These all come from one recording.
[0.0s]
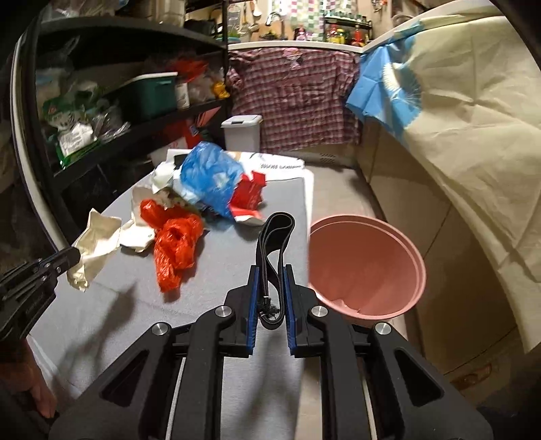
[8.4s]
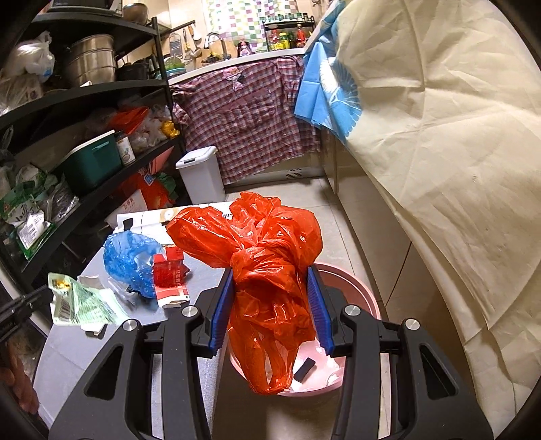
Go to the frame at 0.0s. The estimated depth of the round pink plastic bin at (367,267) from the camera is 46.1 cm.
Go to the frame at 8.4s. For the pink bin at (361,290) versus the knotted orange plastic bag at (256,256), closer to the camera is the knotted orange plastic bag.
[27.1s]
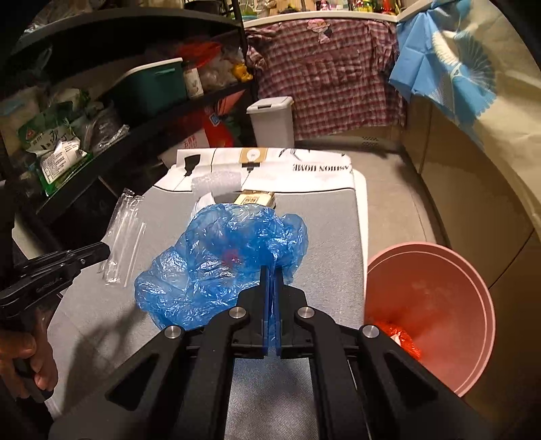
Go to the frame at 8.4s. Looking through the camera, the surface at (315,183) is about 126.1 cm away.
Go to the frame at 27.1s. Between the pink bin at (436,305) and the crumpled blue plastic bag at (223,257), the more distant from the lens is the pink bin.
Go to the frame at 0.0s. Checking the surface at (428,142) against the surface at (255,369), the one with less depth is the surface at (255,369).
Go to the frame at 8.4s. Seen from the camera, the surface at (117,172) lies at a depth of 64.2 cm.
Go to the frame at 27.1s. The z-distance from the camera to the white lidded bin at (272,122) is 90.5 cm.
